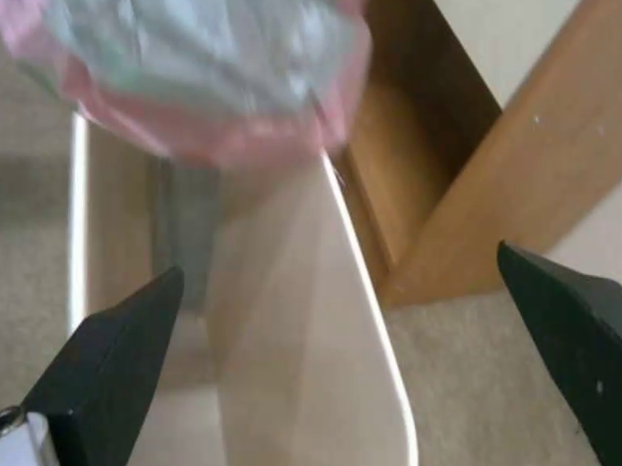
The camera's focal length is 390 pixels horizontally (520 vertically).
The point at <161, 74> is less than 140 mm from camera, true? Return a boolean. false
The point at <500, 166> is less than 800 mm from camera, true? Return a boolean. true
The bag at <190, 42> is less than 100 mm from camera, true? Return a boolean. false
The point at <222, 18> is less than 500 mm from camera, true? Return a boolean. true
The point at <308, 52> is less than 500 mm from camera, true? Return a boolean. true
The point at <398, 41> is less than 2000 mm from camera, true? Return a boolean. true
